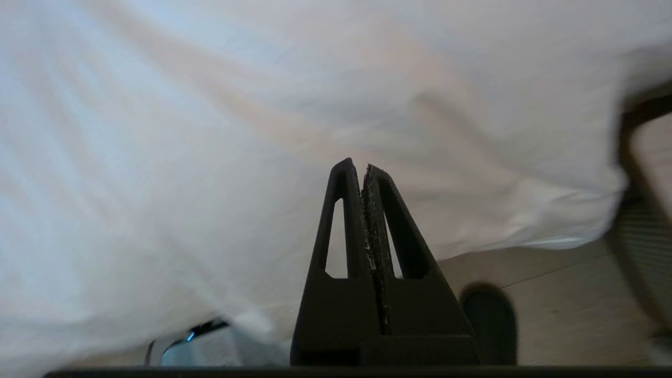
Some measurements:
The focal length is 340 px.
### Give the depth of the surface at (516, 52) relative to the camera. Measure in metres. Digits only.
0.196

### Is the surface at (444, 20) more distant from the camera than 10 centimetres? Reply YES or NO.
YES

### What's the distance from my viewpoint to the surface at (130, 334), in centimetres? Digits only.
37.4

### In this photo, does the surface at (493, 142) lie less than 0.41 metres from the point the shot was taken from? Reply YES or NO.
YES

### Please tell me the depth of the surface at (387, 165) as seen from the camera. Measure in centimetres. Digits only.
21.8

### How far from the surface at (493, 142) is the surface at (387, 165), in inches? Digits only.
2.9

